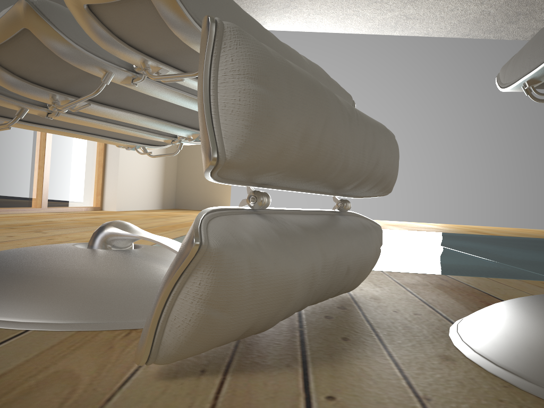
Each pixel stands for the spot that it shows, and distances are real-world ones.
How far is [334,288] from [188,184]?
5759 mm

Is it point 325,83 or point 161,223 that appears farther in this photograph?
point 161,223

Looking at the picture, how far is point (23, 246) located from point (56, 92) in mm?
816

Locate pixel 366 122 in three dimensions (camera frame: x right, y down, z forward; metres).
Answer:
(0.13, -0.09, 0.63)

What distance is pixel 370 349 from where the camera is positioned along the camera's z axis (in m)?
0.51

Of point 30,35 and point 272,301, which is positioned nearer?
point 272,301

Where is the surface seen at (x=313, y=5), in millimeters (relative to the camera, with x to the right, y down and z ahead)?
(481, -2126, 5431)

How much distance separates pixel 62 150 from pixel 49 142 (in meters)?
0.24

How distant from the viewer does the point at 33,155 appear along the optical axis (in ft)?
10.0

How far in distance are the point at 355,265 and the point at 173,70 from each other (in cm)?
36

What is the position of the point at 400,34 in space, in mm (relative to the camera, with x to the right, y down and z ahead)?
(1686, -2038, 6188)

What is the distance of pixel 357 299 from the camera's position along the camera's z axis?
0.79 meters

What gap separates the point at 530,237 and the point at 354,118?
3.47 meters

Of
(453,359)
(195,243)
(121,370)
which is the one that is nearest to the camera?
(195,243)

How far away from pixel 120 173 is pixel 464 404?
415 cm

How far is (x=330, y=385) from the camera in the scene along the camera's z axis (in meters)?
0.40

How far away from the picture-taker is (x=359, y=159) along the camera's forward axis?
599 mm

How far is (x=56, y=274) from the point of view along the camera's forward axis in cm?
60

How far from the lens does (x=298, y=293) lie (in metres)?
0.49

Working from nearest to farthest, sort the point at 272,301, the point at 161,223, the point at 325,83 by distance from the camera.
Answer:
the point at 272,301 < the point at 325,83 < the point at 161,223

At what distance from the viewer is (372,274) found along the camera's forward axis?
43.2 inches

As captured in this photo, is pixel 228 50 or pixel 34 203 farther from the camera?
pixel 34 203

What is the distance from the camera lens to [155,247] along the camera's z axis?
825 millimetres
